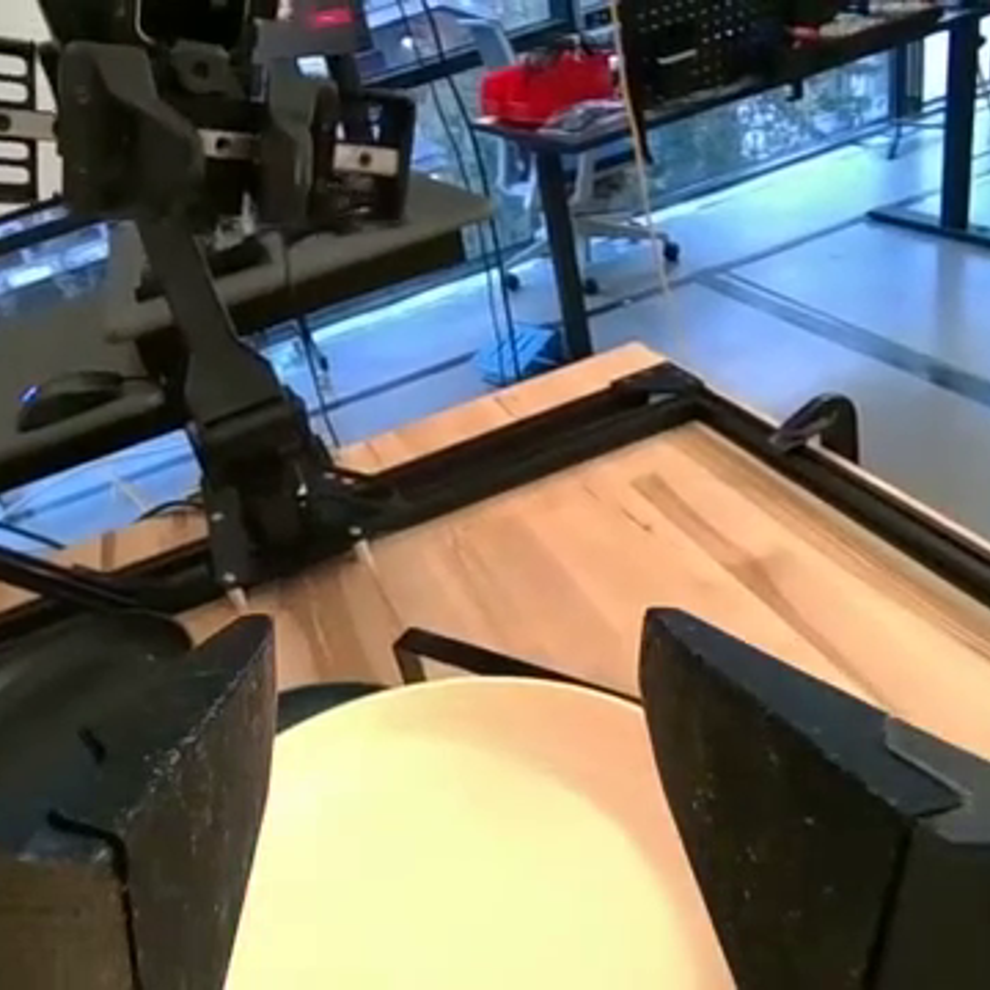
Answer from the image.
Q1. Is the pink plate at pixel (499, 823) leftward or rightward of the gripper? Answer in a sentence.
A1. Aligning the TCP with the pink plate at pixel (499, 823) requires a shift to the right.

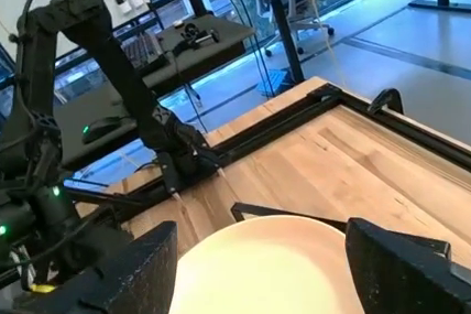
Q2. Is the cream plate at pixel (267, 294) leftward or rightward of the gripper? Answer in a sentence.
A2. Aligning the TCP with the cream plate at pixel (267, 294) requires a shift to the right.

